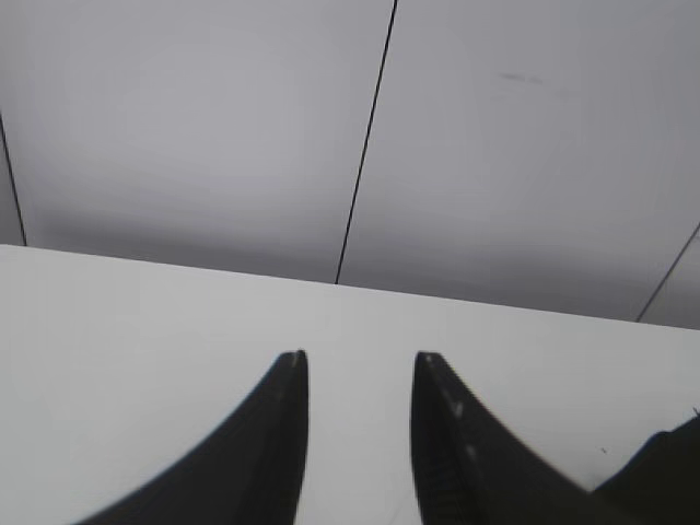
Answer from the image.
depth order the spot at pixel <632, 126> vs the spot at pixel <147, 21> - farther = spot at pixel <632, 126>
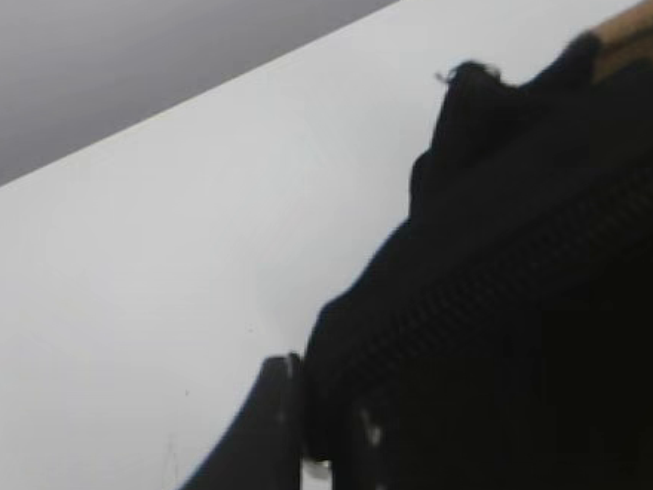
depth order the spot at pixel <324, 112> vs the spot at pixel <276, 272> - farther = spot at pixel <324, 112>
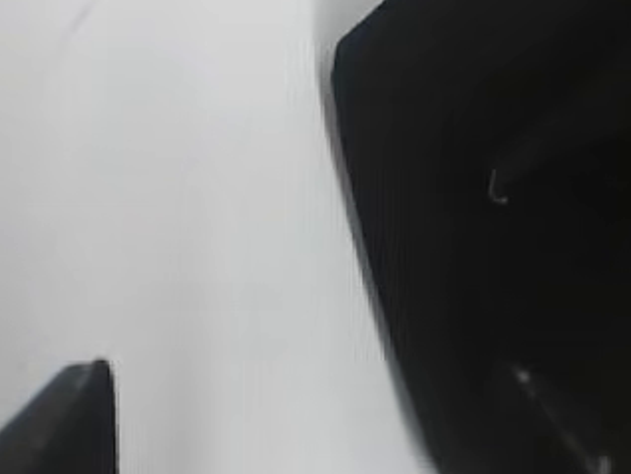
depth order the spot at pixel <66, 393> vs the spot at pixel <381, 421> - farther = spot at pixel <381, 421>
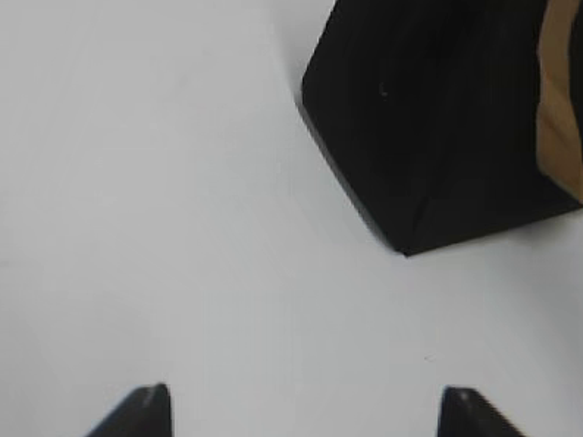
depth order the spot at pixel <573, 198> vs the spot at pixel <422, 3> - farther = spot at pixel <573, 198>
